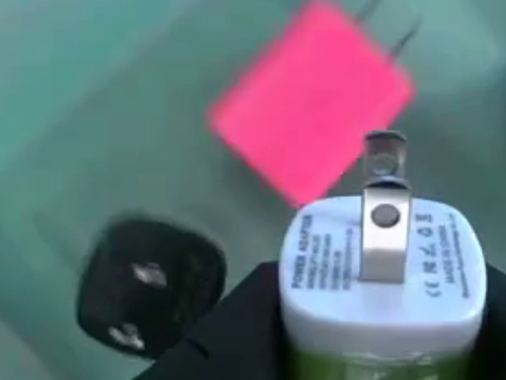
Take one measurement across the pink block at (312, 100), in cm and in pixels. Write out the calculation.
True size ≈ 3.8 cm
Edge pixels: (251, 166), (370, 39)
Size in pixels = √((370 - 251)² + (166 - 39)²) = 174 px
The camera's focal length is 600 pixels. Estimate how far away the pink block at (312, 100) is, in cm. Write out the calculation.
Distance = focal length · true size / size in pixels = 600 · 3.8 / 174 = 13.1 cm
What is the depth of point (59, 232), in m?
0.159
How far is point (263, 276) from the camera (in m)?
0.098
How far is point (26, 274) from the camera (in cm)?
15.8
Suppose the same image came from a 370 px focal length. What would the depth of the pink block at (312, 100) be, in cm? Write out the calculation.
Distance = focal length · true size / size in pixels = 370 · 3.8 / 174 = 8.1 cm
